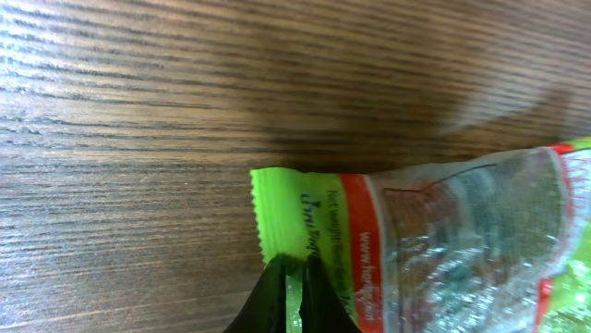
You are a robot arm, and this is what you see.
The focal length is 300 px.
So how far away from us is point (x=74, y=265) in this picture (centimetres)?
8.1 centimetres
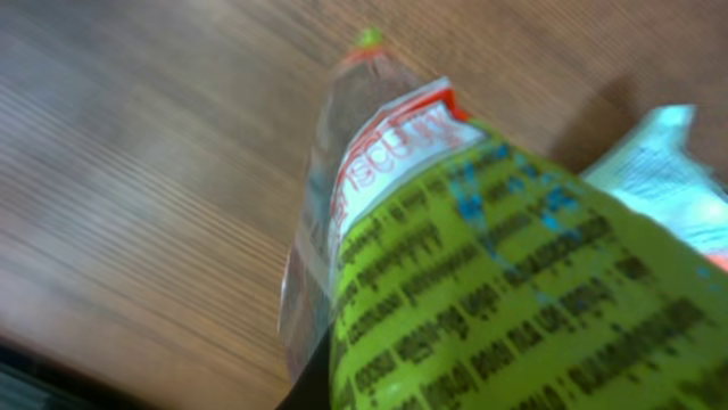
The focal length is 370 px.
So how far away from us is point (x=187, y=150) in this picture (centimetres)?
22.5 centimetres
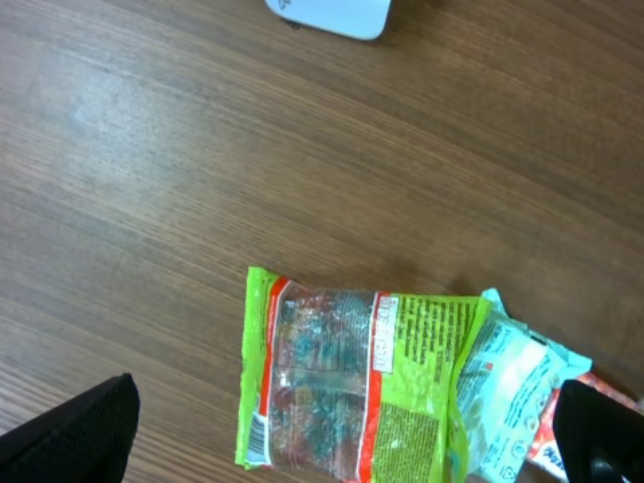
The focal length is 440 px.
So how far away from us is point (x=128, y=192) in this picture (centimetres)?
32.7 centimetres
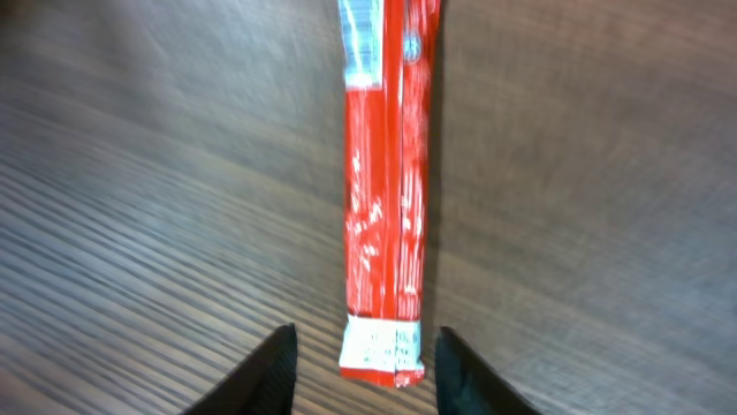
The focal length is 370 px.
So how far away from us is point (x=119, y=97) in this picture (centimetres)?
15.6 centimetres
